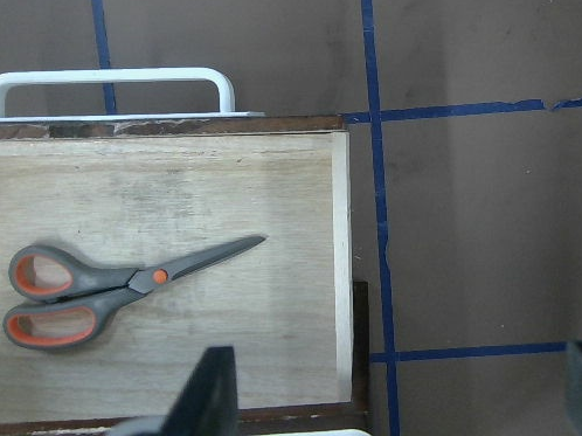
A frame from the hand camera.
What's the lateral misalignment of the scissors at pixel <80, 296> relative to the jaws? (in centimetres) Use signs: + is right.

-21.5

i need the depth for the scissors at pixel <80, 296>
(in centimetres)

39.4

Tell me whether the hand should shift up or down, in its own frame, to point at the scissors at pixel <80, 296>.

down

